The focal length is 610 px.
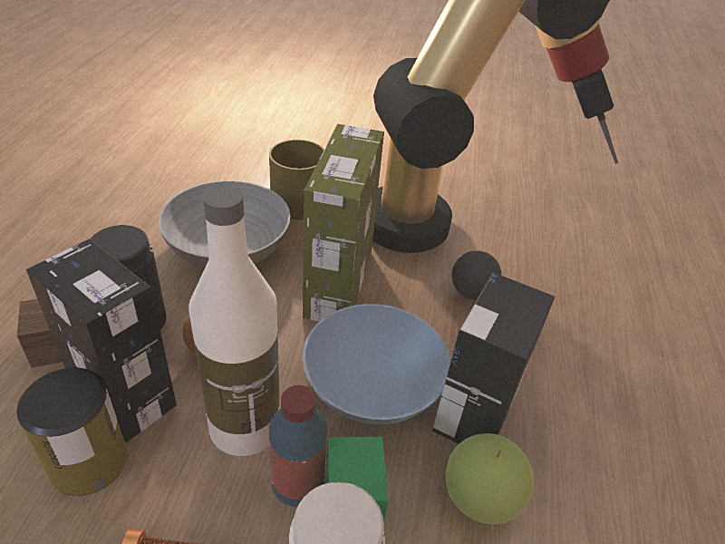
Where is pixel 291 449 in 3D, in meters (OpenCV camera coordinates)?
(-0.062, 0.155, 0.528)

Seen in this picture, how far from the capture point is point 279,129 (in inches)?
44.82

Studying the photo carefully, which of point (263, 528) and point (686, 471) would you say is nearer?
point (263, 528)

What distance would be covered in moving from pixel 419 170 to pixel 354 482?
449mm

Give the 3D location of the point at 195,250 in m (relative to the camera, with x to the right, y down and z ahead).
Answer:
(-0.236, -0.030, 0.856)

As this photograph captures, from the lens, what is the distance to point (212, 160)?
1043 millimetres

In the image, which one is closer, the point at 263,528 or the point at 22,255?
the point at 263,528

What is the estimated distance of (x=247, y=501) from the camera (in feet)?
1.947

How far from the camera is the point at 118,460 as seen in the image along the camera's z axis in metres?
0.590

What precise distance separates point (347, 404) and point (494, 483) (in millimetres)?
194

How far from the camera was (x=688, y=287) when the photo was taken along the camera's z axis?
884mm

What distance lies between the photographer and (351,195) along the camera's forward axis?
648 mm

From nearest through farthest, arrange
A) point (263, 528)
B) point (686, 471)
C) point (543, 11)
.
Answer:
point (263, 528) → point (686, 471) → point (543, 11)

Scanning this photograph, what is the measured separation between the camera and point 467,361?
0.577 metres

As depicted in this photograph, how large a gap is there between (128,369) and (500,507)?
1.215 feet

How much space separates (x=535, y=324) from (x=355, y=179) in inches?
9.83

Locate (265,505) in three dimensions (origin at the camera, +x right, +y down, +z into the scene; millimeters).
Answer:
(-95, 228, 592)

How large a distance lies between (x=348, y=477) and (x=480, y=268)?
355 millimetres

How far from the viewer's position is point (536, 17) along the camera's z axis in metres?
0.791

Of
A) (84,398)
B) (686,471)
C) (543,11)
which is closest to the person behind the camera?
(84,398)

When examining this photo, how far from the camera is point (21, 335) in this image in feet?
2.160

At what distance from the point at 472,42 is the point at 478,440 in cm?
45.9

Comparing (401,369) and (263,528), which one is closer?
(263,528)
